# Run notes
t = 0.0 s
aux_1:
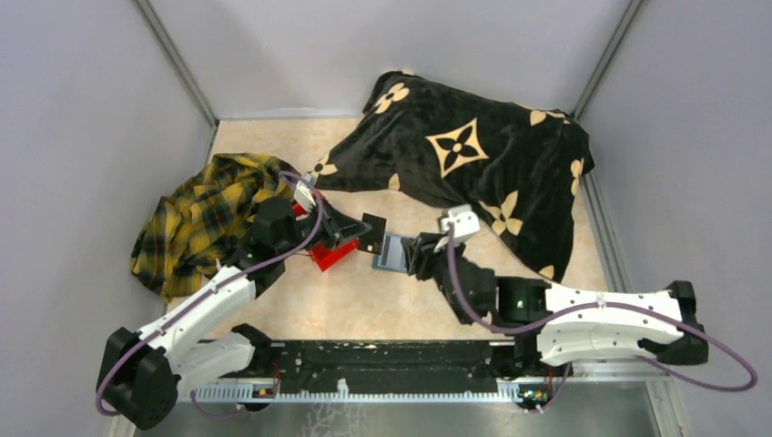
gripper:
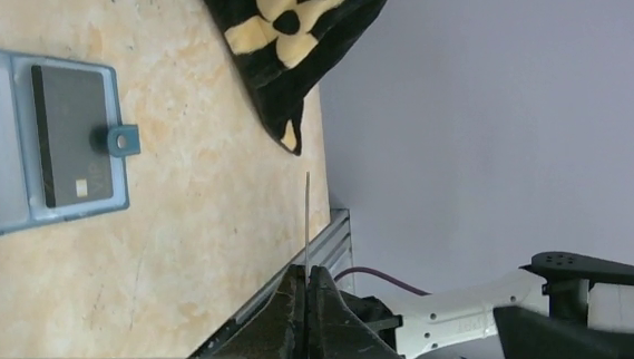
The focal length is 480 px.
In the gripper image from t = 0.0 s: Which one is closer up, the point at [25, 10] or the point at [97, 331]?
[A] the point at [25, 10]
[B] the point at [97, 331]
[A] the point at [25, 10]
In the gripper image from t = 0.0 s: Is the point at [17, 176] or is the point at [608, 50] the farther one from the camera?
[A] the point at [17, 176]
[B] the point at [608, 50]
[B] the point at [608, 50]
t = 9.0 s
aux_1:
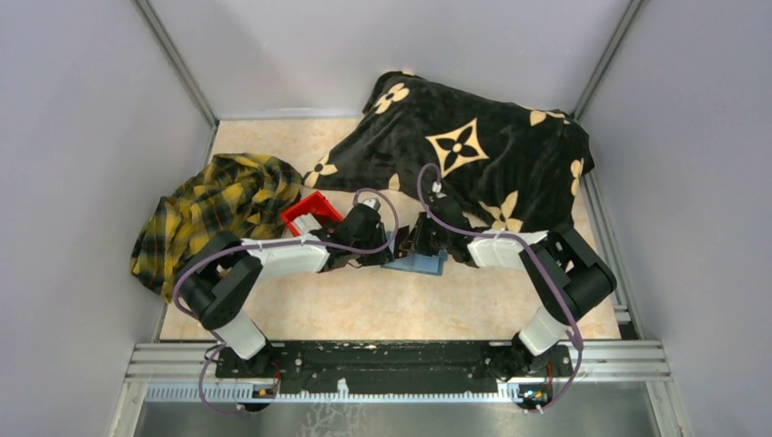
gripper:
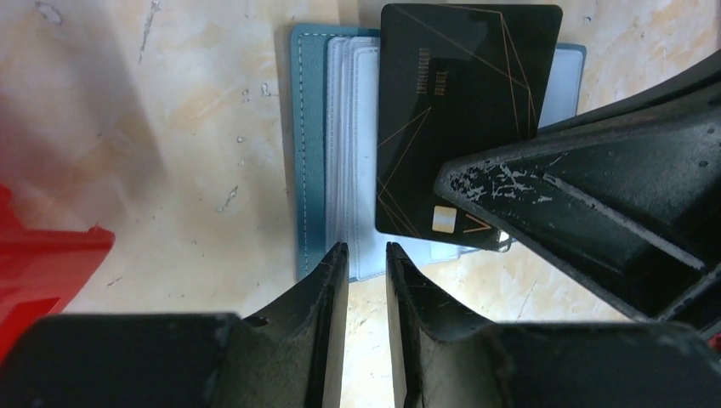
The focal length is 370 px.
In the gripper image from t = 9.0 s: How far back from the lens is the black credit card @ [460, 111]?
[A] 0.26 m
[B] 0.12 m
[B] 0.12 m
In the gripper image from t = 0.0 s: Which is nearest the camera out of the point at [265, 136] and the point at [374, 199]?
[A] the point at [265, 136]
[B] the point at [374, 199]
[A] the point at [265, 136]
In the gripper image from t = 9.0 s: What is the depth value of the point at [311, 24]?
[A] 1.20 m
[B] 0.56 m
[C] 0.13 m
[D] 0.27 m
[C] 0.13 m
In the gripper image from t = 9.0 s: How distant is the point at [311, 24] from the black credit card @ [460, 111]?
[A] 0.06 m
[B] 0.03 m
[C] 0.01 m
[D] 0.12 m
[A] 0.06 m
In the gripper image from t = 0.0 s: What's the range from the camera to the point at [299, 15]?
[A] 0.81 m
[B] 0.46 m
[B] 0.46 m
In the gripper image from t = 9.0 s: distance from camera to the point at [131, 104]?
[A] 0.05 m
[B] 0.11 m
[B] 0.11 m
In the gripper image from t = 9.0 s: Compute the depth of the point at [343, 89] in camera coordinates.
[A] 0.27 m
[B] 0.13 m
[B] 0.13 m
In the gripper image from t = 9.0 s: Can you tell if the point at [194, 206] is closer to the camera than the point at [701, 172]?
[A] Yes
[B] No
[B] No
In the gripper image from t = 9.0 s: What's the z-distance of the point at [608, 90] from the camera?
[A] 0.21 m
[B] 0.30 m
[A] 0.21 m
